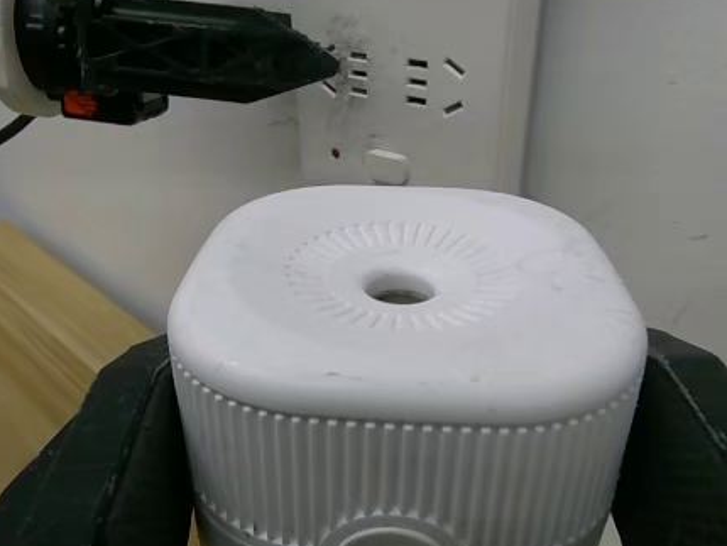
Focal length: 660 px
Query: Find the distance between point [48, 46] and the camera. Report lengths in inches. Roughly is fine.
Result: 9 inches.
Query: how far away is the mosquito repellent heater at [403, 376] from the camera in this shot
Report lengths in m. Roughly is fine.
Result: About 0.07 metres.
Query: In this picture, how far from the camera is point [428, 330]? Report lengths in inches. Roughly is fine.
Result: I'd estimate 3 inches.
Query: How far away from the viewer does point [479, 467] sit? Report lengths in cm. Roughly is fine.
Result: The camera is 7 centimetres from point [479, 467].
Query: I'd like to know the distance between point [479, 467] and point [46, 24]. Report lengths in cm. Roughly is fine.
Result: About 21 centimetres apart.
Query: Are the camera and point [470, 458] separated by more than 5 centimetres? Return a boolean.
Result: True
